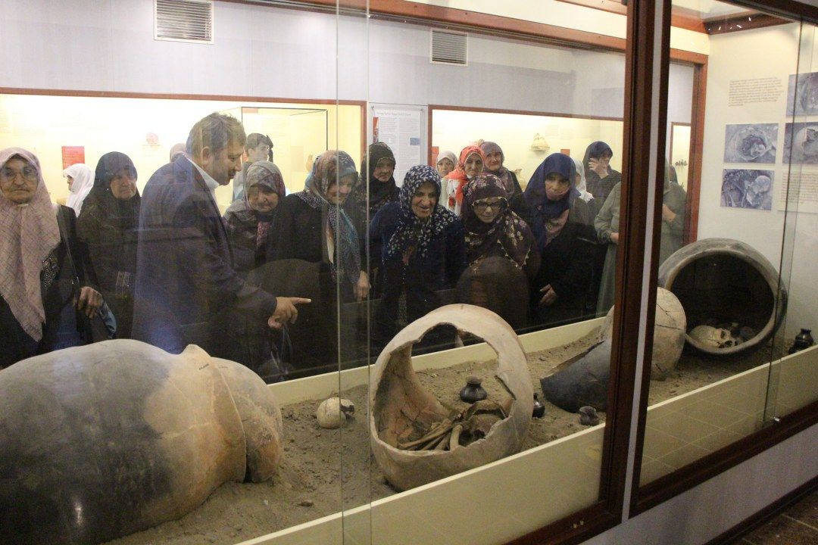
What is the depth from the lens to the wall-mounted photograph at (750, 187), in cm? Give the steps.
Edge pixels: (721, 189), (773, 189)
Actual size parallel to the image plane ~ 26.4 cm
Apparent size = 773 - 721 = 52 px
Focal length ~ 680 px
Distance from the camera = focal length * actual size / apparent size = 680 * 26.4 / 52 = 345.2 cm
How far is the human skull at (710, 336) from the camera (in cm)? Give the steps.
Edge pixels: (689, 332), (738, 342)
Actual size parallel to the image plane ~ 26.8 cm
Apparent size = sqrt((738 - 689)**2 + (342 - 332)**2) = 50 px
Distance from the camera = focal length * actual size / apparent size = 680 * 26.8 / 50 = 364.5 cm
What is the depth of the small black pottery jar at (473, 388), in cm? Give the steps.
Edge pixels: (458, 394), (487, 394)
Actual size parallel to the image plane ~ 12.1 cm
Apparent size = 487 - 458 = 29 px
Distance from the camera = focal length * actual size / apparent size = 680 * 12.1 / 29 = 283.7 cm
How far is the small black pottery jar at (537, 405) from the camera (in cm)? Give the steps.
Edge pixels: (537, 393), (536, 418)
Actual size parallel to the image plane ~ 10.6 cm
Apparent size = sqrt((537 - 536)**2 + (418 - 393)**2) = 25 px
Distance from the camera = focal length * actual size / apparent size = 680 * 10.6 / 25 = 288.3 cm
